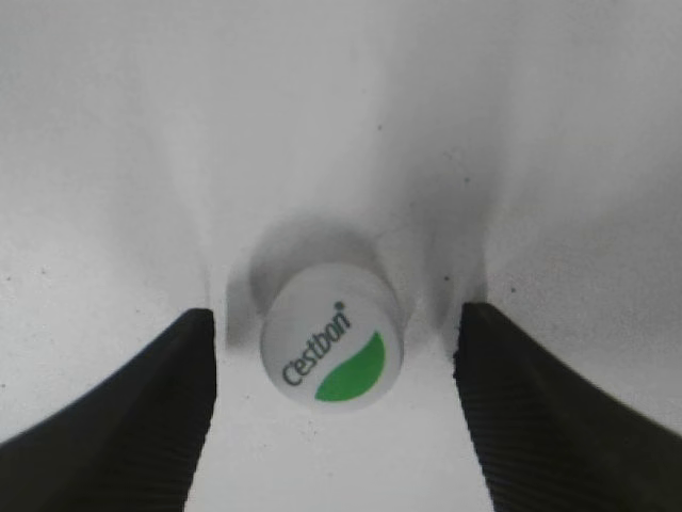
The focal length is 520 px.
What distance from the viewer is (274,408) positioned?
0.429ft

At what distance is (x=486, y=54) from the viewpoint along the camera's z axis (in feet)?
0.316

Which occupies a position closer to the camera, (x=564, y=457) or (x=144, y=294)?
(x=564, y=457)

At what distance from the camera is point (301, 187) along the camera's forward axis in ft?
0.360

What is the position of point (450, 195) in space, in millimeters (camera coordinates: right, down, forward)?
(22, -8, 106)

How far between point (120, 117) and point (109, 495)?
73mm

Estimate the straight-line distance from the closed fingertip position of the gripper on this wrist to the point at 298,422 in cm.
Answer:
2.6

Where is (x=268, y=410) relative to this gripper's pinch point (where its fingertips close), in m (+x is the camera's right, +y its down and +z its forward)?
(-0.018, 0.018, 0.010)

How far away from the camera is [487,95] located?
9.9 centimetres

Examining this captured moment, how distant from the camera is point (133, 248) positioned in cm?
12.0

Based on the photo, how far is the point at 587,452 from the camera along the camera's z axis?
66mm

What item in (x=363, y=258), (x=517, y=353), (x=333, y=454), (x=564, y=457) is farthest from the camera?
(x=333, y=454)

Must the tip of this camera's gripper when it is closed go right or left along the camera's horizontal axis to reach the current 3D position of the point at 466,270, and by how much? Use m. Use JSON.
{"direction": "right", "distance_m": 0.027}

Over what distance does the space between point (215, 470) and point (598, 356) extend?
0.328ft

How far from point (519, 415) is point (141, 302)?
0.285 ft

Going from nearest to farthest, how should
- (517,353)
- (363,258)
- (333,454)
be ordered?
(517,353)
(363,258)
(333,454)

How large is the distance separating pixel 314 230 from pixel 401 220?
19 mm

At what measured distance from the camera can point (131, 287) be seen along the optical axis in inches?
4.86

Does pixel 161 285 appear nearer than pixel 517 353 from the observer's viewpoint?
No

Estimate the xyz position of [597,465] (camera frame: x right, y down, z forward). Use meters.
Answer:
(0.030, 0.027, 0.063)

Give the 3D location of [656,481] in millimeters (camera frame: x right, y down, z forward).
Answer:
(35, 28, 59)

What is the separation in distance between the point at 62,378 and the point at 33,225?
4.2 cm

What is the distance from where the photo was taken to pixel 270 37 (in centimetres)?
10.0

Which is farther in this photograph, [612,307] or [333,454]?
[333,454]

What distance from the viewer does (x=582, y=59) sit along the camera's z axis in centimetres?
9.5

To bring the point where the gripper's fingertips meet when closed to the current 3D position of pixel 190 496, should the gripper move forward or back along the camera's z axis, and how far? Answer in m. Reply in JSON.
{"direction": "forward", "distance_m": 0.024}
